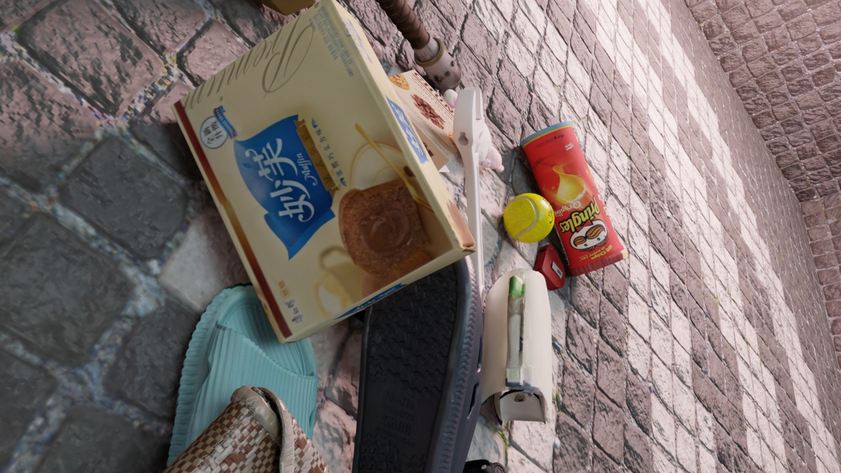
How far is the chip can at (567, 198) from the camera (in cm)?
88.6
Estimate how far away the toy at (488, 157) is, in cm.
77.7
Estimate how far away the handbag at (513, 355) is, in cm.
63.1
